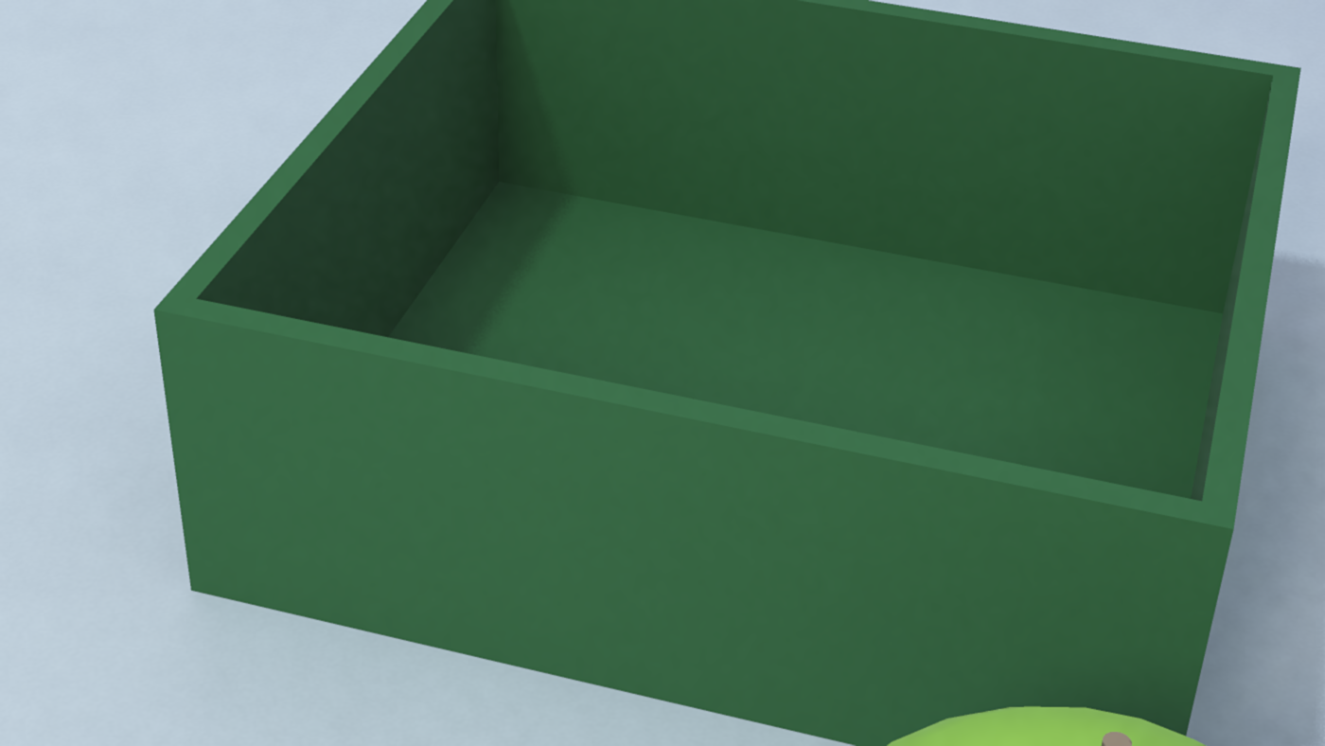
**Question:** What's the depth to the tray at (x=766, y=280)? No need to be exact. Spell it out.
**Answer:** Thirty-six centimetres.

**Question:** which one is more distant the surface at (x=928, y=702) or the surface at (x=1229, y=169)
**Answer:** The surface at (x=1229, y=169).

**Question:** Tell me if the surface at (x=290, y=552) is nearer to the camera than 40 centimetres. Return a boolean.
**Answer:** True

